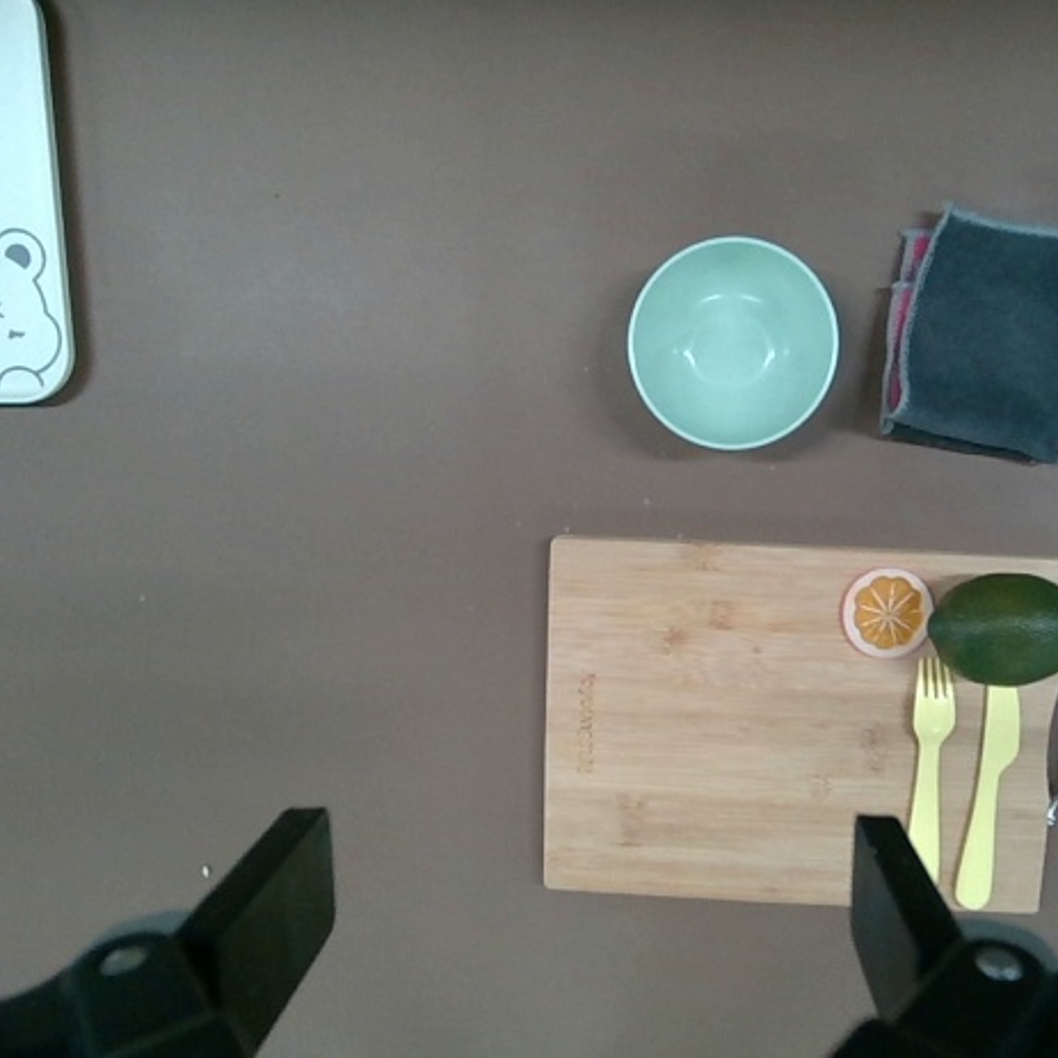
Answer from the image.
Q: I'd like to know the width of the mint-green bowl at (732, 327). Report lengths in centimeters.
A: 12.2 cm
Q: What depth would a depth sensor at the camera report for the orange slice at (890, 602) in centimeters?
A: 55.6 cm
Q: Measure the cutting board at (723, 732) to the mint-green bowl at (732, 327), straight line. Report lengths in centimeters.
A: 25.8 cm
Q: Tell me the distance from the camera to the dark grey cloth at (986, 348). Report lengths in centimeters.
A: 53.4 cm
